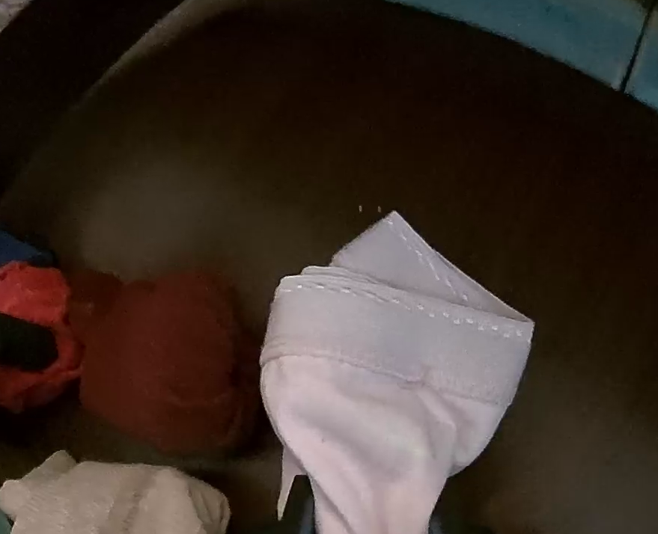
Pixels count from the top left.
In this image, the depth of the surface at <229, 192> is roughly 0.227 m.
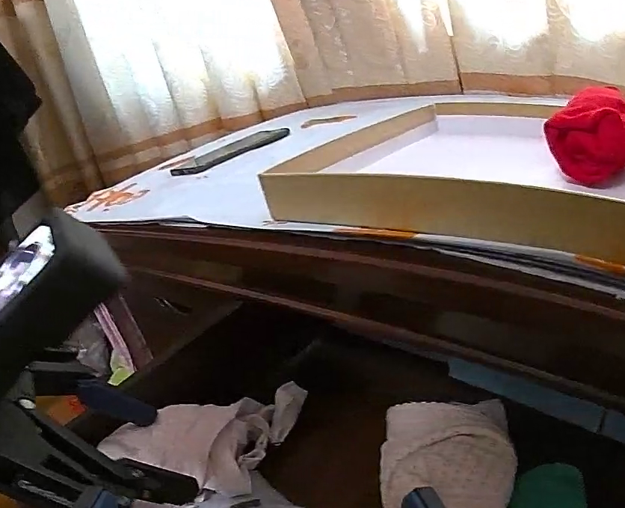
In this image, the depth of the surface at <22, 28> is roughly 1.244 m.
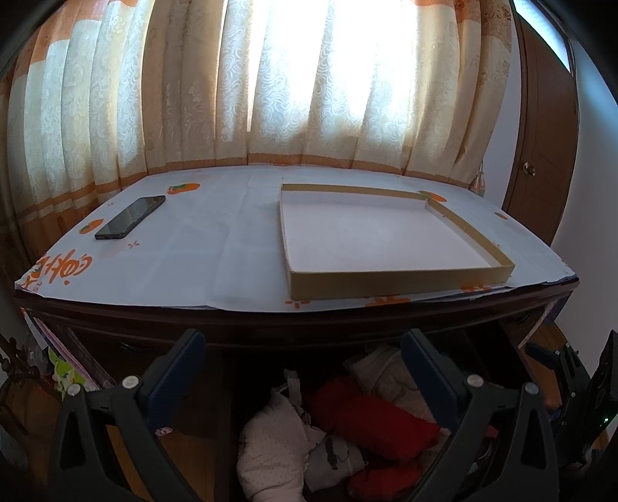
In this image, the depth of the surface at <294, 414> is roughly 0.203 m.
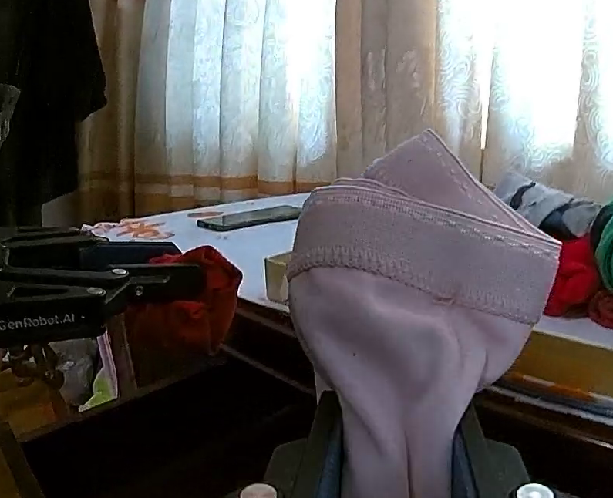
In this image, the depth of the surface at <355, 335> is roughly 0.102 m.
